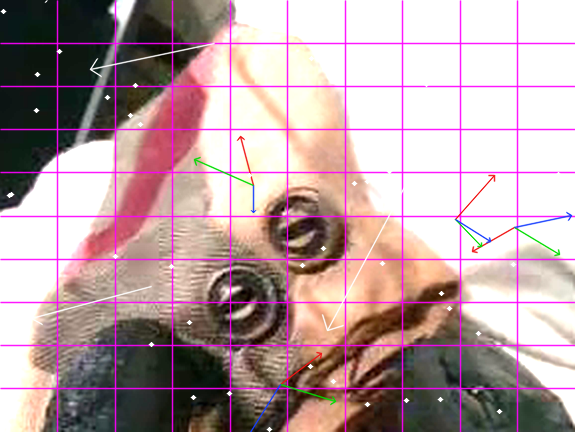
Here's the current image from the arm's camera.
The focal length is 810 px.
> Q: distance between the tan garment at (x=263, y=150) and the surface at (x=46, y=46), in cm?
79.0
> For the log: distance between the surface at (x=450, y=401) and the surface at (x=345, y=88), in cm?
6.1
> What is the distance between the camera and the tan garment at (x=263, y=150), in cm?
11.3
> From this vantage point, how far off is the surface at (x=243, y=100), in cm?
12.0
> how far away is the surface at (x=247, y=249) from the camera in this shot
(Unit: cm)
10.5
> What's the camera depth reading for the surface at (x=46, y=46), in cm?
84.4
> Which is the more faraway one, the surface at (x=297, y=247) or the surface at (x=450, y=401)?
surface at (x=297, y=247)
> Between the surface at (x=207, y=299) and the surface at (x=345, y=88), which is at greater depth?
surface at (x=345, y=88)
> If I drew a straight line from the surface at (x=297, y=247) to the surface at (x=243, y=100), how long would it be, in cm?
2.7
